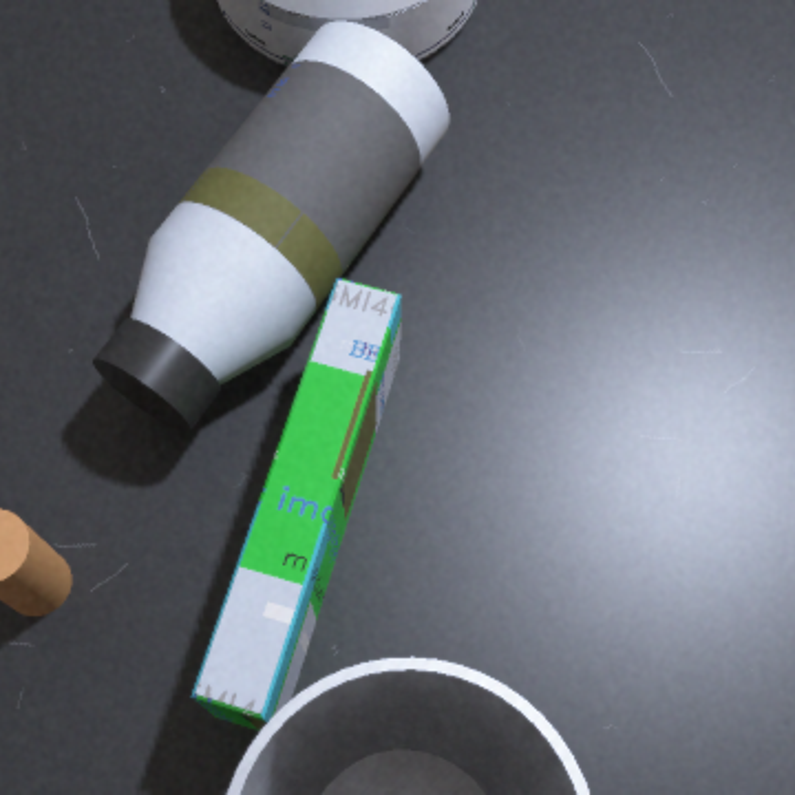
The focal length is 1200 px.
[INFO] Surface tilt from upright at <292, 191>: 72 deg
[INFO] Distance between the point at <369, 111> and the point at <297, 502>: 10.5cm
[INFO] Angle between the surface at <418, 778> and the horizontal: 0 deg
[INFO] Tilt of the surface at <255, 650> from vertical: 90 deg
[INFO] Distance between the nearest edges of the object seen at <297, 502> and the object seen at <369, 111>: 0.6cm
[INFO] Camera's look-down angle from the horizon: 69 deg
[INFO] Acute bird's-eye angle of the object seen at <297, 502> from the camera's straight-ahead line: 15 deg
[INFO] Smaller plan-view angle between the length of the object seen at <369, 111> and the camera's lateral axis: 58 deg
